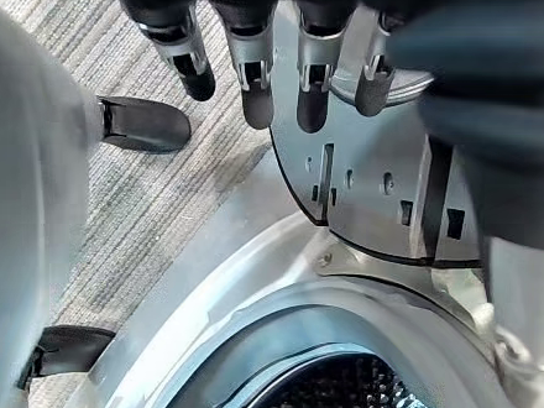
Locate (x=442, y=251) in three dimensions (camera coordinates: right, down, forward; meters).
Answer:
(0.077, 0.021, 0.169)

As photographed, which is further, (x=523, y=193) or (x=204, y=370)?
(x=204, y=370)

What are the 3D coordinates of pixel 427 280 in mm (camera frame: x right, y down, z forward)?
(81, 40, 196)

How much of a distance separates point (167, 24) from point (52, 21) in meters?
0.550

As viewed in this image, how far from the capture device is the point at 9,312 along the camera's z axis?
18.1 cm

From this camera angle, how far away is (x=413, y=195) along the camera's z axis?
178 millimetres

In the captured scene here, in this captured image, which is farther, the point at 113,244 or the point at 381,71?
the point at 113,244

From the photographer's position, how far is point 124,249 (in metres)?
0.588

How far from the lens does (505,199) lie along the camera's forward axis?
0.066 metres

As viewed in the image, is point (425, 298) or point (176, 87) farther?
point (176, 87)

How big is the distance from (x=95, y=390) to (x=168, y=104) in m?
0.378

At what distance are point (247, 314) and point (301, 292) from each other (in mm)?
59

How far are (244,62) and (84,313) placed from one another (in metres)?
0.553

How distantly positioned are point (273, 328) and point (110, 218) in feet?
1.201

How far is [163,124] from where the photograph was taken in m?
0.536

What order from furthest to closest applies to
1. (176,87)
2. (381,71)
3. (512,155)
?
(176,87), (381,71), (512,155)

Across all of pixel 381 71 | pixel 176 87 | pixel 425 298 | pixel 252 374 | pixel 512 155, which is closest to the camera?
pixel 512 155

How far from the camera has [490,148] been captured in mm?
62

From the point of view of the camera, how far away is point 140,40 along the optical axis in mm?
565

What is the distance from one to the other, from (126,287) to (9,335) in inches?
16.80

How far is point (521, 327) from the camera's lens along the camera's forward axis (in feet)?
0.247

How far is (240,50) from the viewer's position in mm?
146

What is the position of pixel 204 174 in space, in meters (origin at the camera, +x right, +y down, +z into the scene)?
(-0.102, -0.044, 0.602)
